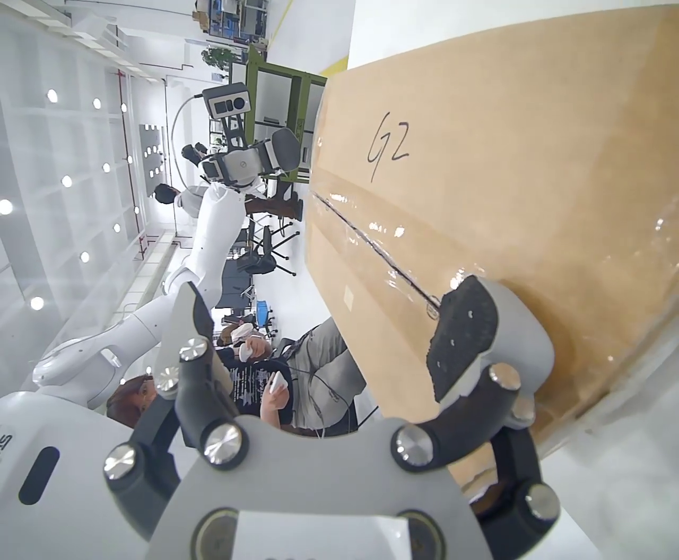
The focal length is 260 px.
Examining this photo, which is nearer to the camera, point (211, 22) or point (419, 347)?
point (419, 347)

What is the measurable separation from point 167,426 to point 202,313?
42 mm

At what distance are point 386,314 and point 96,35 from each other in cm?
666.1

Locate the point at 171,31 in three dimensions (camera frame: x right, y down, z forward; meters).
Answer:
(-2.894, -4.266, 4.039)

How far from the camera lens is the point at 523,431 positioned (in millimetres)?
68

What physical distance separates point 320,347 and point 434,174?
92.5cm

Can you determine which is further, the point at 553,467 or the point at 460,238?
the point at 553,467

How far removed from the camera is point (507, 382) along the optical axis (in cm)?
6.5

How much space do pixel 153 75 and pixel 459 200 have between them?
7257mm

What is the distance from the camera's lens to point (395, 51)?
394 millimetres

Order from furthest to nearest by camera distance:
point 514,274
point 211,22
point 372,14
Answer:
point 211,22
point 372,14
point 514,274

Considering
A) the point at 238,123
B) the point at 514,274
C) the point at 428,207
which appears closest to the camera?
the point at 514,274

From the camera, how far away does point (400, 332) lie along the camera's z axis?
172 millimetres

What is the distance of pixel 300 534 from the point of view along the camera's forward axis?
0.140 feet

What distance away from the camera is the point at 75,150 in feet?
13.55

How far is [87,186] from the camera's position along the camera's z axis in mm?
4461

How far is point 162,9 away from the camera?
12.595 ft

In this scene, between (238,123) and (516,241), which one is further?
(238,123)

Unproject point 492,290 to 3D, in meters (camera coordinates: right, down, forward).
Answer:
(0.051, 0.006, 0.081)

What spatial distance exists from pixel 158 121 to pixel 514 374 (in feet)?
23.88

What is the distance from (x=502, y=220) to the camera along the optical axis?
0.315ft

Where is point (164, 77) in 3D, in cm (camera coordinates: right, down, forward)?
(-351.5, -402.6, 486.5)

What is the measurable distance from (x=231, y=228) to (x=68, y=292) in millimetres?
5617
